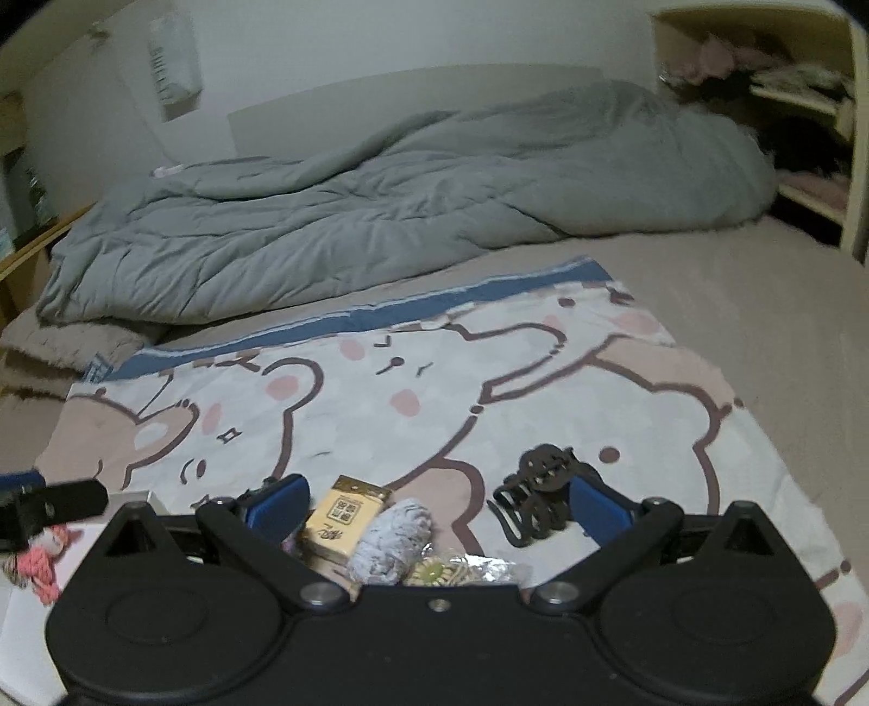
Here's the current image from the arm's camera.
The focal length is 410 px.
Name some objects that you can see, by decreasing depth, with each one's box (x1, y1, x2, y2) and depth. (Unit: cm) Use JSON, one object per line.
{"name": "grey comforter", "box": [39, 82, 774, 324], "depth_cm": 68.6}
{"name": "gold box", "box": [304, 475, 391, 565], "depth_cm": 29.8}
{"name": "light grey yarn bundle", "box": [347, 499, 432, 584], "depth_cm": 27.3}
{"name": "clear plastic packet", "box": [404, 545, 531, 587], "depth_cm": 25.4}

